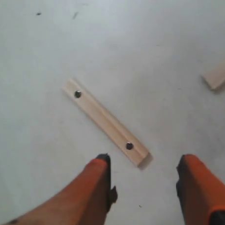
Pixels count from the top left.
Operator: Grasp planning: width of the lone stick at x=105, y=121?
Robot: about 1.8 cm
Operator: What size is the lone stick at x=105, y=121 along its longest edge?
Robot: about 11.7 cm
